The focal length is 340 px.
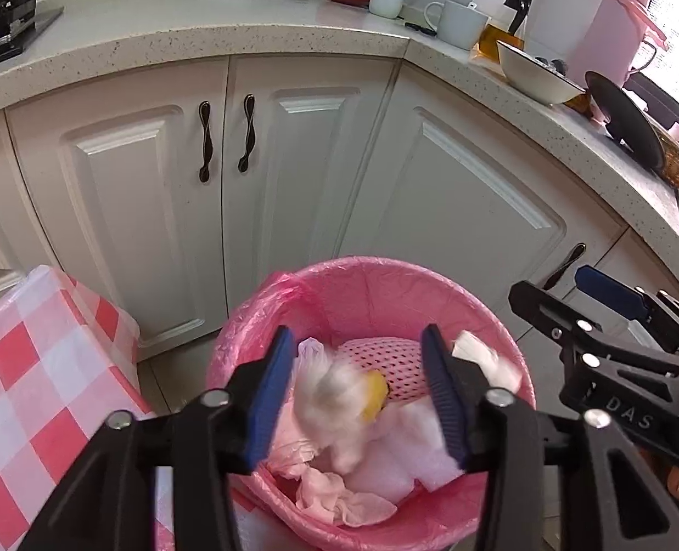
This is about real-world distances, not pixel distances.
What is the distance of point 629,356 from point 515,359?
170mm

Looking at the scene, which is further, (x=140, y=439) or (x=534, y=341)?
(x=534, y=341)

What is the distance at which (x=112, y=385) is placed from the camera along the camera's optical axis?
0.230 meters

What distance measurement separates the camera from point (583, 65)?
0.501 m

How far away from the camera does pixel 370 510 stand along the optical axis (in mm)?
228

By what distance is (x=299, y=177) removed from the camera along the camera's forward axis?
593 millimetres

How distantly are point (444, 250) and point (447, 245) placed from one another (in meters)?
0.013

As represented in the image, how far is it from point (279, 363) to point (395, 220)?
1.927 ft

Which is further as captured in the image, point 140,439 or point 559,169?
point 559,169

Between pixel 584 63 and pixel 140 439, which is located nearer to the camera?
pixel 140 439

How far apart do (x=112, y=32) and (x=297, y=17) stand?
255 mm

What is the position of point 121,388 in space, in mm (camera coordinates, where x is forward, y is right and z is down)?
(232, -184, 99)

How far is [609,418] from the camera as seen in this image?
62 mm

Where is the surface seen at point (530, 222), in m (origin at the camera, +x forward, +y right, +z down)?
(0.425, 0.273, -0.073)

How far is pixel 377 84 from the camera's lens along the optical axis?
1.669 feet

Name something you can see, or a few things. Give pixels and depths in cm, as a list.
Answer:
- pink-lined bin [250,329]: 22.3 cm

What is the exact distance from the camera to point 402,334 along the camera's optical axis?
353 mm

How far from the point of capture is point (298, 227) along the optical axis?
70.9 centimetres
